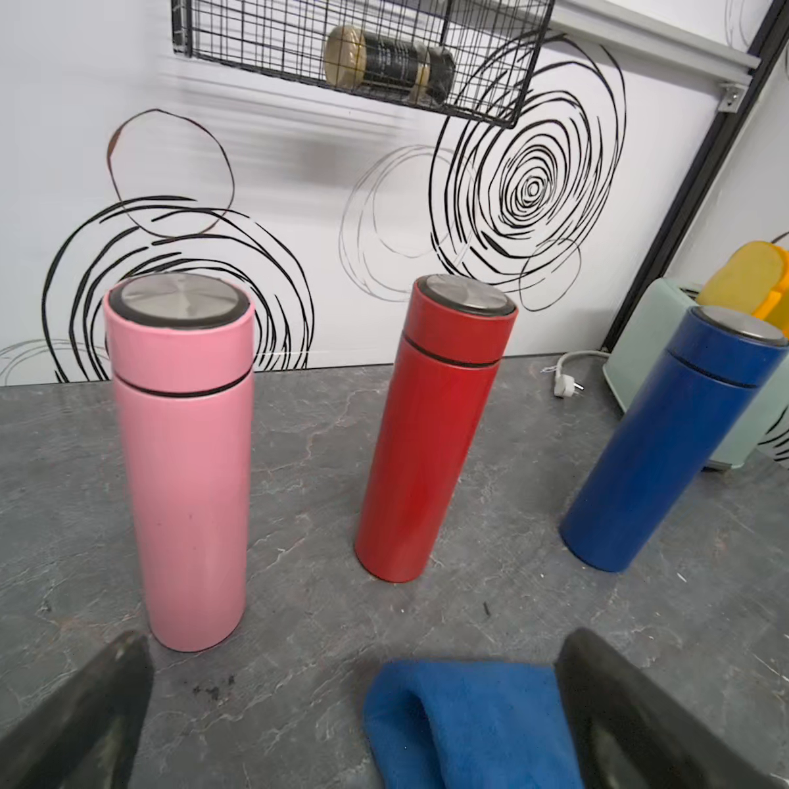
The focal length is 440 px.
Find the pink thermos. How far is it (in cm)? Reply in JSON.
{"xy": [189, 478], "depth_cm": 21.4}
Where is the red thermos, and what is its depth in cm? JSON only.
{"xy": [429, 438], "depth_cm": 28.3}
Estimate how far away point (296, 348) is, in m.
0.627
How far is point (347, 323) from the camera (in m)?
0.637
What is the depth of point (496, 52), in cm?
51.2
